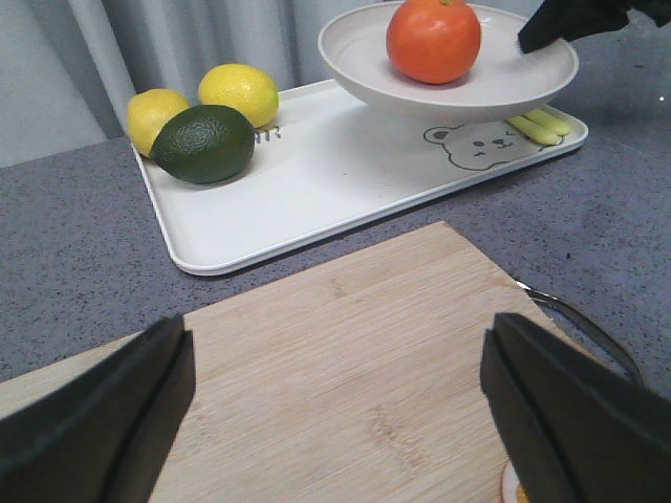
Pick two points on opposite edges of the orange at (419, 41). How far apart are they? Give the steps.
Actual size ≈ 6.9 cm
Opposite edges: (387, 41), (480, 41)
Size in pixels = 480 - 387 = 93 px
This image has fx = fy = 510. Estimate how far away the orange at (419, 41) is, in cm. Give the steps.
Depth = focal length × actual size / size in pixels = 510 × 6.9 / 93 = 37.8 cm
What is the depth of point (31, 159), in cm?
53.0
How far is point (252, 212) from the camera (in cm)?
41.6
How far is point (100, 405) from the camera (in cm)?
7.4
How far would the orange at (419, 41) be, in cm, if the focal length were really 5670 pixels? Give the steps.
Depth = focal length × actual size / size in pixels = 5670 × 6.9 / 93 = 420.7 cm
